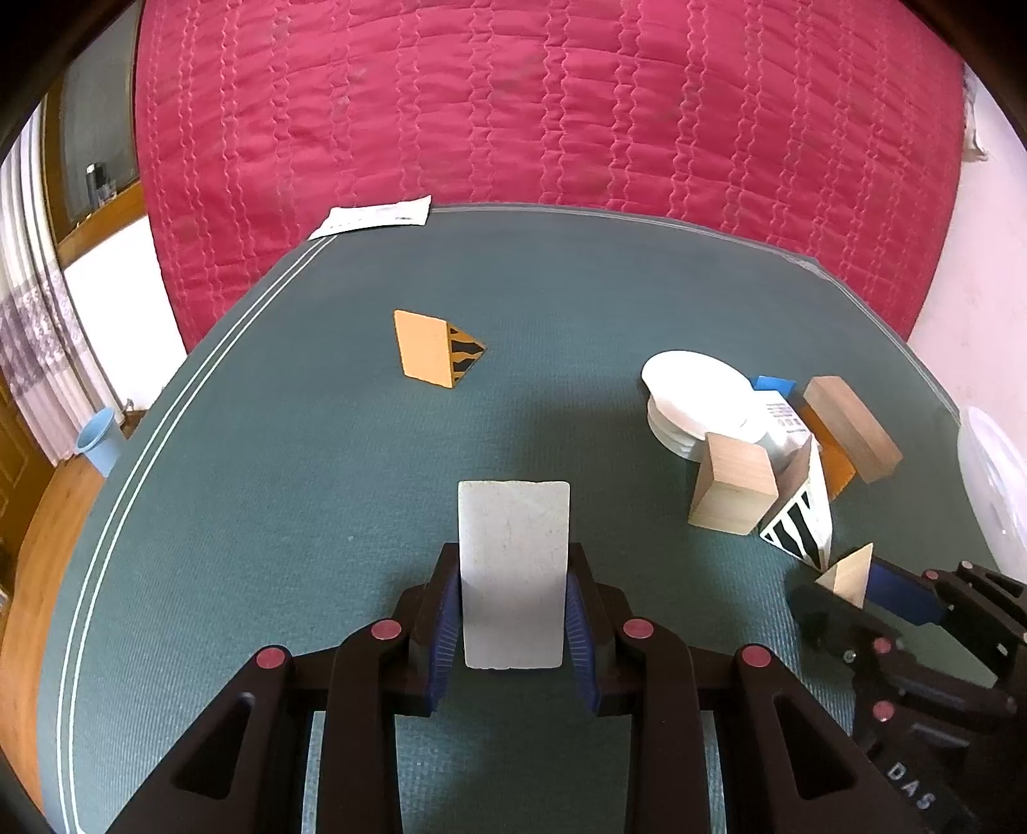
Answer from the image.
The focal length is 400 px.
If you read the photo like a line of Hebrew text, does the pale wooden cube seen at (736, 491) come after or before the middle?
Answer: before
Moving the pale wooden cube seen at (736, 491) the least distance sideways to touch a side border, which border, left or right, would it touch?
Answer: right
